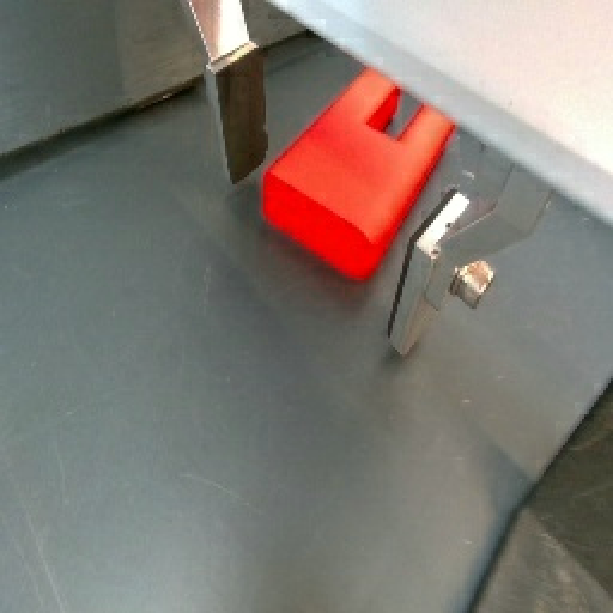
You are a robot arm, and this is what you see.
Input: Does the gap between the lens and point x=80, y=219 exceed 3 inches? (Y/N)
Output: Y
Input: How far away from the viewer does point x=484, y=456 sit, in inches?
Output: 4.6 inches
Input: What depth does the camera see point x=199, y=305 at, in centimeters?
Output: 13.8 centimeters
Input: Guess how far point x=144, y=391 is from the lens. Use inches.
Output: 4.7 inches
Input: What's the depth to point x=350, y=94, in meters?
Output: 0.183 meters
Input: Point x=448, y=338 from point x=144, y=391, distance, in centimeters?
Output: 10.8 centimeters
